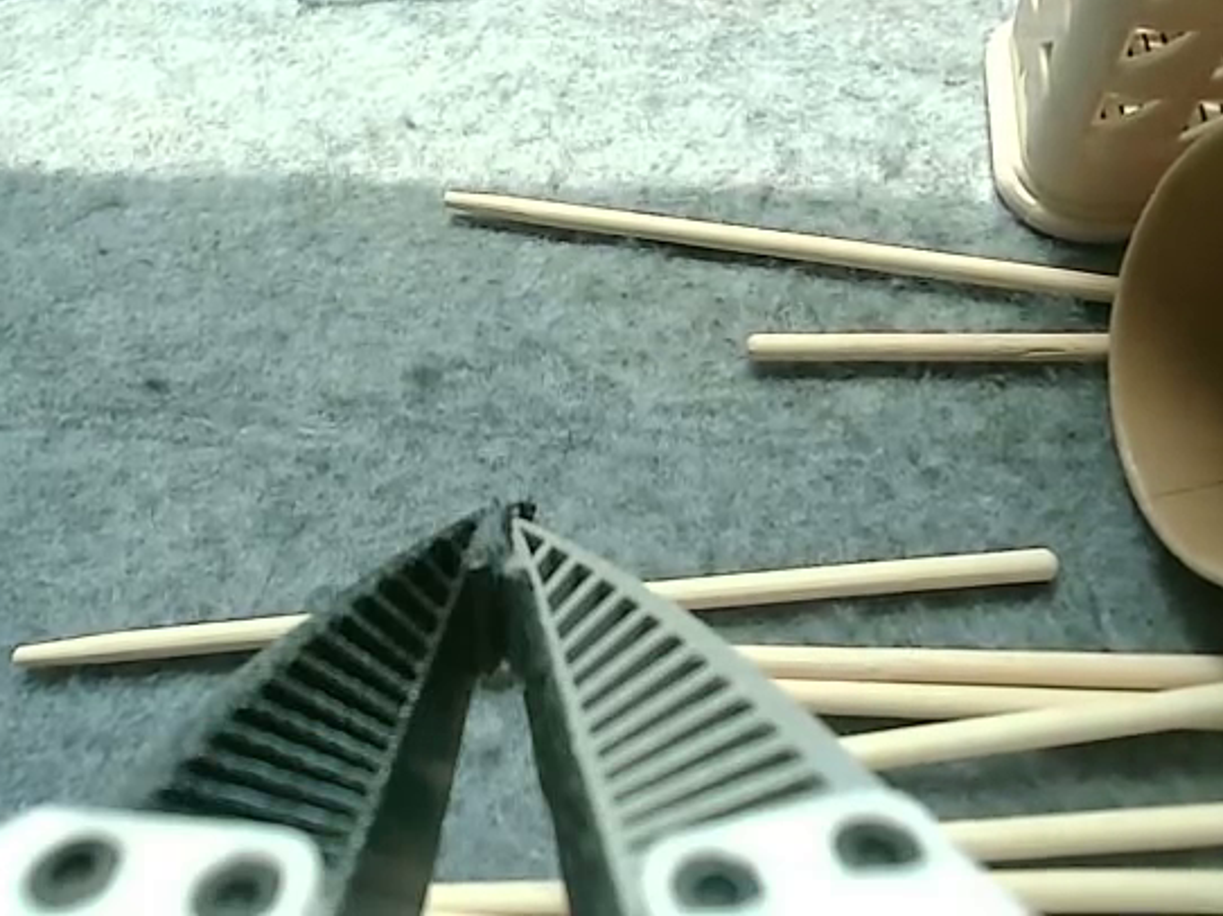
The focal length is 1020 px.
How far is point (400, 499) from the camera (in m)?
0.206
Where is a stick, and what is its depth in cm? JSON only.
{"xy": [493, 206], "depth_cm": 24.3}
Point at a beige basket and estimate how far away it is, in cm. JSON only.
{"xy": [1131, 48], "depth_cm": 18.5}
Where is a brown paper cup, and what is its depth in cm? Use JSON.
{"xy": [1185, 335], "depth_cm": 18.8}
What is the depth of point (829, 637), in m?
0.179
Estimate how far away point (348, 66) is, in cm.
28.5
